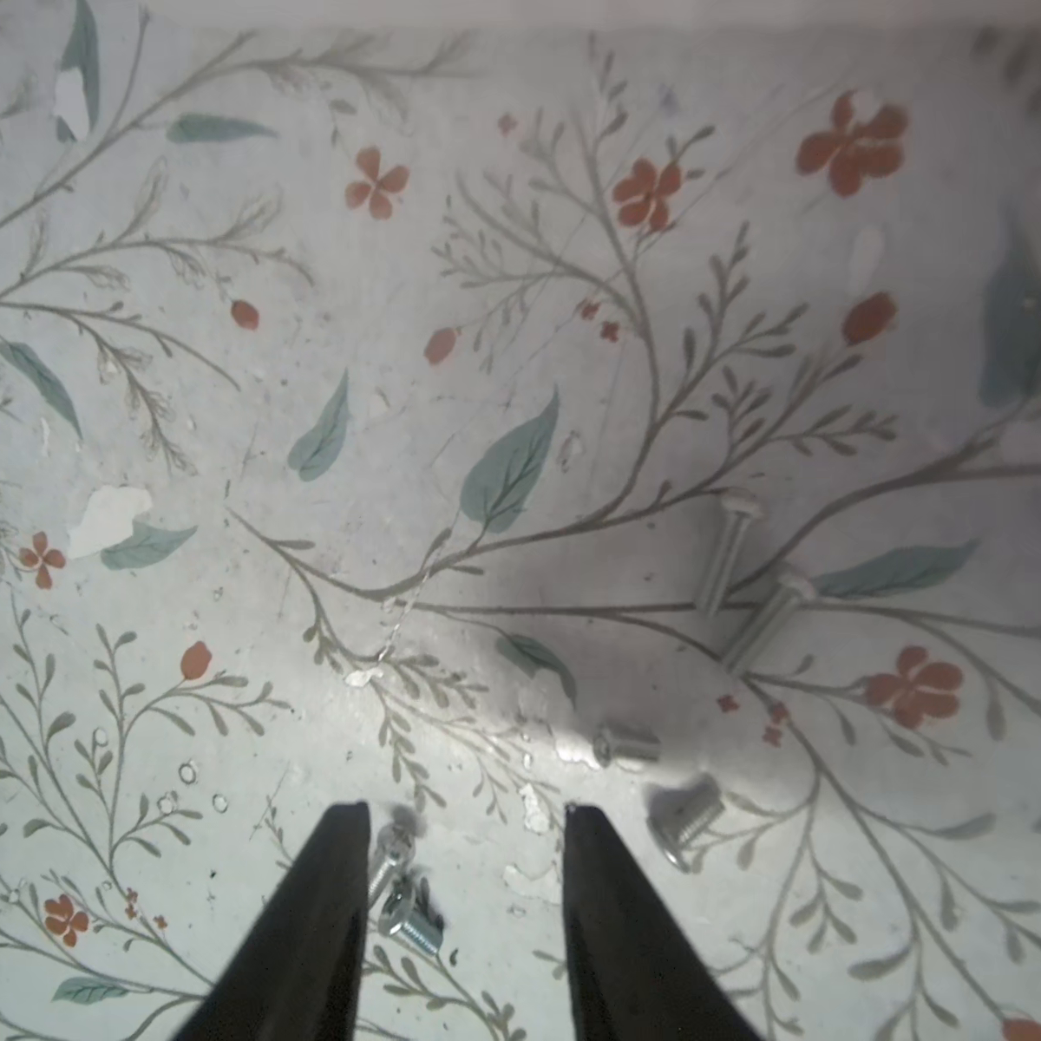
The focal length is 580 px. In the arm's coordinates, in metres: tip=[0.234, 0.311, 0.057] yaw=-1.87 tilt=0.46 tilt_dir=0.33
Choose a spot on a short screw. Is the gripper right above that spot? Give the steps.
Short screw: pixel (680, 821)
Spot straight below the gripper: (518, 722)
Gap right in the picture: about 0.037 m
Gap up in the picture: about -0.017 m
Picture right, in the arm's axes = (cos(yaw), sin(yaw)) = (cos(-1.87), sin(-1.87)) = (-0.295, -0.956)
Picture up, in the arm's axes = (-sin(yaw), cos(yaw)) = (0.956, -0.295)
Move = gap right * picture right + gap up * picture up = 0.037 * (-0.295, -0.956) + (-0.017) * (0.956, -0.295) = (-0.027, -0.030) m
New position = tip + move = (0.234, 0.311) + (-0.027, -0.030) = (0.207, 0.281) m
Distance to move = sqrt((-0.027)^2 + (-0.030)^2) = 0.040 m
Lined up (within 0.02 m)? 0.040 >= 0.02, so no
